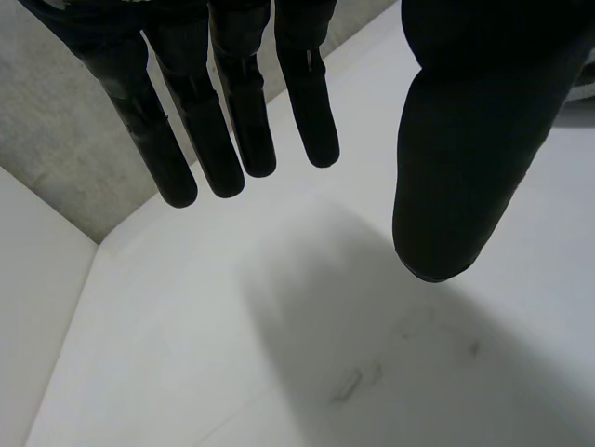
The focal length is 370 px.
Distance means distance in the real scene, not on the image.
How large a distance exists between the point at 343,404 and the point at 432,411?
3.7 centimetres

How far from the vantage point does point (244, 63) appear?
13.4 centimetres

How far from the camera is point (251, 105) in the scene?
0.461 feet

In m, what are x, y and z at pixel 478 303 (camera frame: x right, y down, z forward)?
(0.074, 0.031, 0.149)

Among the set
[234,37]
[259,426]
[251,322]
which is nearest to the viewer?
[234,37]

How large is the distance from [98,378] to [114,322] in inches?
2.71

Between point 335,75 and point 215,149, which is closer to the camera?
point 215,149

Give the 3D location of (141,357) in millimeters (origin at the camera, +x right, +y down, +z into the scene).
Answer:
(-119, 99, 275)

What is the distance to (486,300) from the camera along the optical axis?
0.15 meters

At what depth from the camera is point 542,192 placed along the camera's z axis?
0.565 ft

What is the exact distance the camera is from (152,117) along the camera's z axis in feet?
0.39

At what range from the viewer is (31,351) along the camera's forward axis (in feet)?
1.20

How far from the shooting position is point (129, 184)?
641 millimetres

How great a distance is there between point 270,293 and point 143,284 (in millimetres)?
200

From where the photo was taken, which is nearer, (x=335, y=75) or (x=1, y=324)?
(x=1, y=324)

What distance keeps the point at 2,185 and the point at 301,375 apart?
1.886 feet

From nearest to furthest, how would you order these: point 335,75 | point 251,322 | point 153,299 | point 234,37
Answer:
1. point 234,37
2. point 251,322
3. point 153,299
4. point 335,75

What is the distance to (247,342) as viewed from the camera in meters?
0.21

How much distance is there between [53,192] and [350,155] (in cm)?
54.0

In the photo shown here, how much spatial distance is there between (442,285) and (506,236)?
0.04 meters

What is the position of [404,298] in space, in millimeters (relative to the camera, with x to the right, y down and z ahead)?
(50, 34, 172)

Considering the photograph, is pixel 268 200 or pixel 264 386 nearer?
pixel 264 386

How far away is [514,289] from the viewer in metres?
0.14
